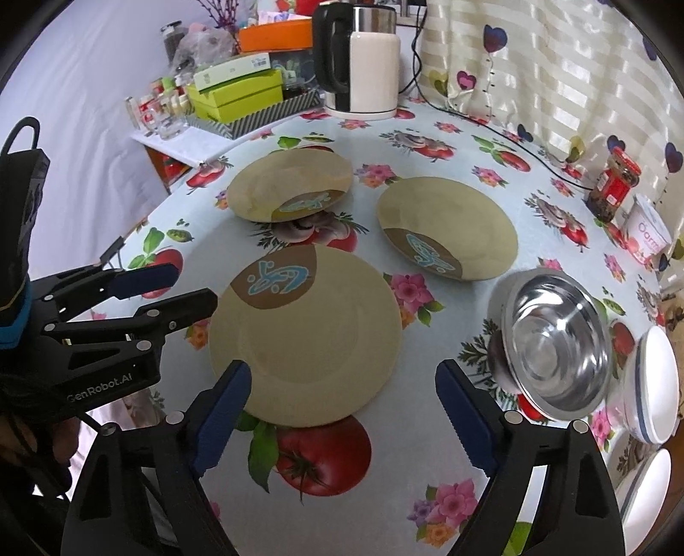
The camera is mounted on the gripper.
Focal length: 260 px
Is the point at (410, 248) or the point at (375, 354) the nearer one? Answer: The point at (375, 354)
Is the point at (346, 413) or the point at (169, 362) the nearer one? Answer: The point at (346, 413)
Is the point at (433, 94) or the steel bowl at (555, 342) the nearer one? Answer: The steel bowl at (555, 342)
Is the point at (219, 124) or the point at (255, 327) the nearer one? Answer: The point at (255, 327)
Between the steel bowl at (555, 342) and the point at (169, 362), what's the distance? Answer: 0.351 m
